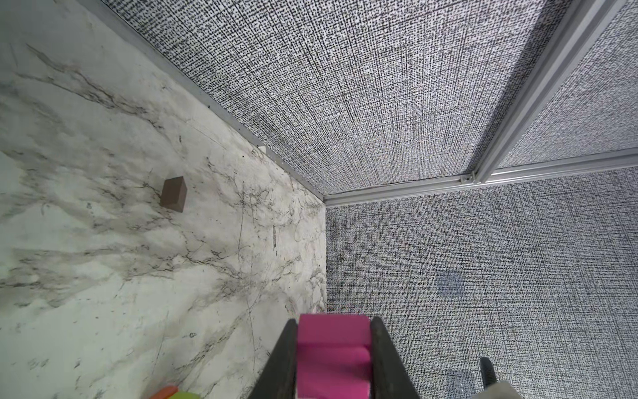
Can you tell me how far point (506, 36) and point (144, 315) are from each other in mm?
520

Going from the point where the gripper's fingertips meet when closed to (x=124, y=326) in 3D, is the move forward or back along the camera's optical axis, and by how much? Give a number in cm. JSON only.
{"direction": "forward", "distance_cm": 10.8}

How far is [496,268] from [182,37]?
0.789m

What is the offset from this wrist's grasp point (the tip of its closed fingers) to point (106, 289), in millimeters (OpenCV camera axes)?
(-192, 17, 99)

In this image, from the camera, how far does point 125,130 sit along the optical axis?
0.724ft

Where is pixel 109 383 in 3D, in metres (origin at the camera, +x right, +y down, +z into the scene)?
(-0.186, 0.141, 0.188)

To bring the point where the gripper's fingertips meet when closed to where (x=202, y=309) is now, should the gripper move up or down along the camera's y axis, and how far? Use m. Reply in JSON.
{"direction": "down", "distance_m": 0.071}

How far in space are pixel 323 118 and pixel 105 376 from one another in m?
0.420

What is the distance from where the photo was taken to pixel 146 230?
22.8 centimetres

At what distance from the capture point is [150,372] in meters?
0.216

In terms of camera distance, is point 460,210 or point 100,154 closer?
point 100,154

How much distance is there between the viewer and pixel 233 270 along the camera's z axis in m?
0.332

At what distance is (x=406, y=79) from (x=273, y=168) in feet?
0.947

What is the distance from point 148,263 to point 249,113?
274 mm

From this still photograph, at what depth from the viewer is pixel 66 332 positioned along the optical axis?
16.9 cm

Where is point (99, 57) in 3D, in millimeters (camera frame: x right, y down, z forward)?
(-214, -128, 208)

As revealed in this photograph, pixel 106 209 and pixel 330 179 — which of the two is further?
pixel 330 179

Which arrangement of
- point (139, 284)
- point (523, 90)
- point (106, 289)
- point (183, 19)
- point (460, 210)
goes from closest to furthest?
point (106, 289)
point (139, 284)
point (183, 19)
point (523, 90)
point (460, 210)

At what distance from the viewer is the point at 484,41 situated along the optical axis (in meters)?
0.297

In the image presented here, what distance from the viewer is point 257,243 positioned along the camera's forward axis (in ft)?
1.288

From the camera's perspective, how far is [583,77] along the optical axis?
348mm

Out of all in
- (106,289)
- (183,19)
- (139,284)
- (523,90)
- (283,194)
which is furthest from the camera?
(283,194)

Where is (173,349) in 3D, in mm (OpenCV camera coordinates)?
(-167, 146, 240)

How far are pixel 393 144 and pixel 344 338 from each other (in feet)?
1.617

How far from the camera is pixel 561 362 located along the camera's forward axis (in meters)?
0.512

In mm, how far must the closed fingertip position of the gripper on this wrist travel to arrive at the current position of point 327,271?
683
